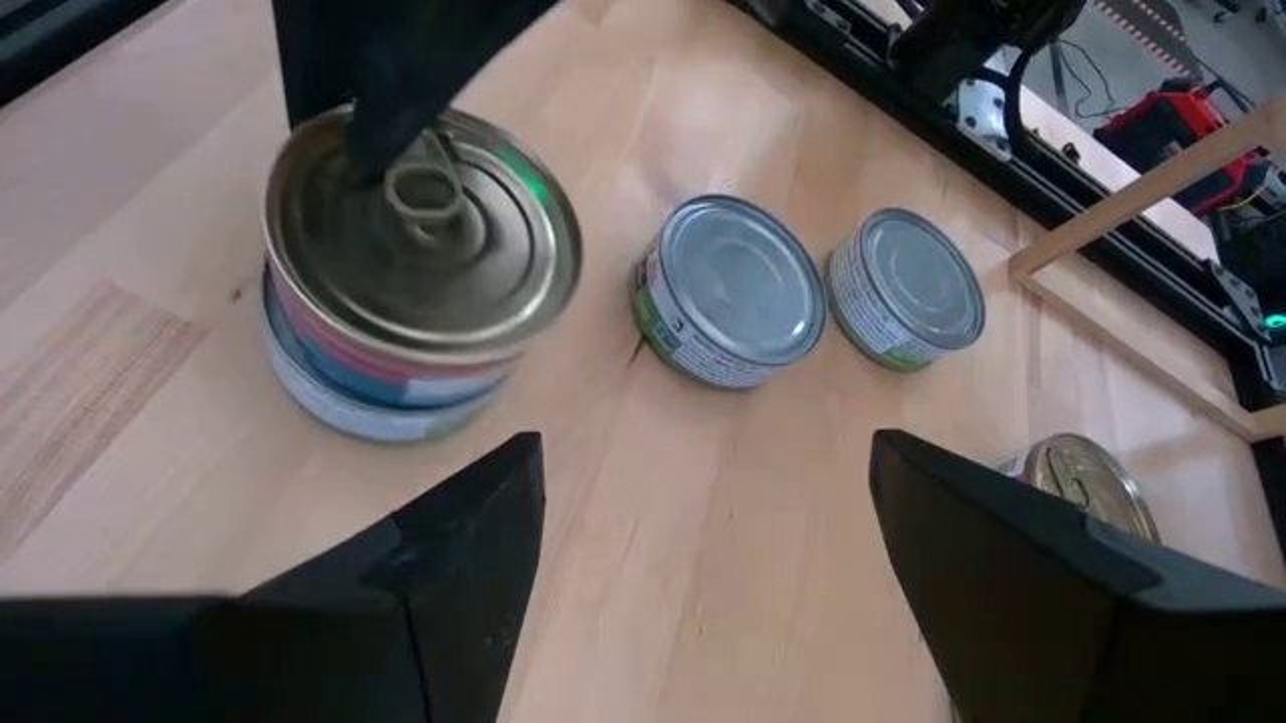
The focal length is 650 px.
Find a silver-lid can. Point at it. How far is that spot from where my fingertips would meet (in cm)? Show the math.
Where the fingertips would meet: at (707, 471), depth ~ 10.9 cm
Silver-lid can: at (426, 260), depth ~ 17.5 cm
Forward = object depth - fingertip depth = 17.5 - 10.9 = 6.6 cm
Right of the fingertips ~ -6.9 cm
Down from the fingertips ~ -4.6 cm
Total distance = sqrt(forward**2 + right**2 + down**2) = sqrt(6.6**2 + (-6.9)**2 + (-4.6)**2) = 10.6 cm
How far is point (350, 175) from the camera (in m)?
0.173
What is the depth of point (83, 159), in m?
0.215
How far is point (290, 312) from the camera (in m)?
0.169
